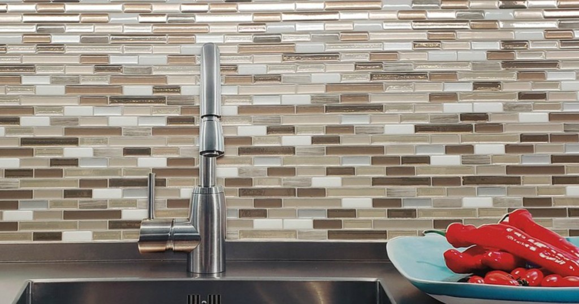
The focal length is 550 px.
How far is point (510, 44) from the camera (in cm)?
89.5
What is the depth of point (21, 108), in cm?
88.1
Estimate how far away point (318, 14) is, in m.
0.901
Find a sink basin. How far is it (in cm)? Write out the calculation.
Pixel: (203, 290)
Opposite edges: (21, 296), (385, 293)
Size in the image = √((385 − 21)² + (296 − 293)²) = 364 px
Actual size ≈ 51.1 cm
Distance from the camera = focal length × actual size / size in the image = 550 × 51.1 / 364 = 77.2 cm
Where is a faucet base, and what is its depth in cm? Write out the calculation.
Pixel: (208, 230)
Opposite edges: (207, 273), (209, 187)
Size in the image = √((209 − 207)² + (273 − 187)²) = 86 px
Actual size ≈ 12.4 cm
Distance from the camera = focal length × actual size / size in the image = 550 × 12.4 / 86 = 79.3 cm
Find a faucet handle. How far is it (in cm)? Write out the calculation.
Pixel: (150, 196)
Opposite edges: (150, 173), (150, 218)
Size in the image = 218 − 173 = 45 px
Actual size ≈ 6.8 cm
Distance from the camera = focal length × actual size / size in the image = 550 × 6.8 / 45 = 83.1 cm
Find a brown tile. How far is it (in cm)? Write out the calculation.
Pixel: (491, 180)
Opposite edges: (462, 180), (520, 180)
Size in the image = 520 − 462 = 58 px
Actual size ≈ 9.1 cm
Distance from the camera = focal length × actual size / size in the image = 550 × 9.1 / 58 = 86.3 cm
